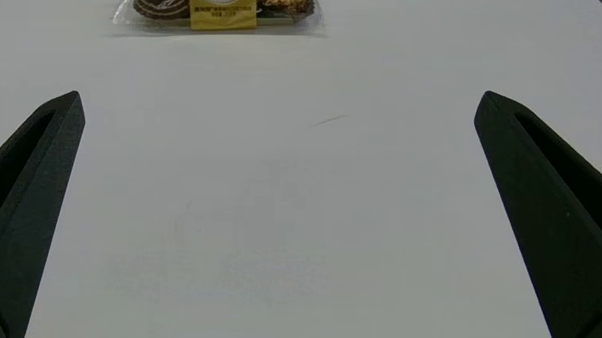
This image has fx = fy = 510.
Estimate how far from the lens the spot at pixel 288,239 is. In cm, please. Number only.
27.8
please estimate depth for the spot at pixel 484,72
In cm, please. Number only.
37.8
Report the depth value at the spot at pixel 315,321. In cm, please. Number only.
25.3
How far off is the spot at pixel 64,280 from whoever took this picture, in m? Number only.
0.249
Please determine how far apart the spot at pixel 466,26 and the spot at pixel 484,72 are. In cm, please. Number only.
5.4
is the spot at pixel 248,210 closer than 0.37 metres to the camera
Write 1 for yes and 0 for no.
1
